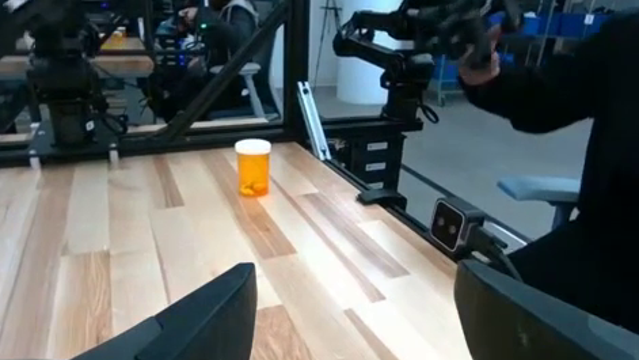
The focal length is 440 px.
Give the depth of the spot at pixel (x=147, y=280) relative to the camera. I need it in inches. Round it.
Somewhere near 16 in.
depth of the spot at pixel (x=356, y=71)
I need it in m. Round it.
It's 3.60 m away.
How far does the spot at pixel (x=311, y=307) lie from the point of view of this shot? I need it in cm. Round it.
Its depth is about 37 cm.
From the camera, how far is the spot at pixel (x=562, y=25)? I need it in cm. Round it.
Roughly 454 cm from the viewpoint.
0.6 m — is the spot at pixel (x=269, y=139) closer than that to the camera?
No
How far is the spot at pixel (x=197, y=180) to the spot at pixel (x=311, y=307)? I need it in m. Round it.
Straight line: 0.32 m.
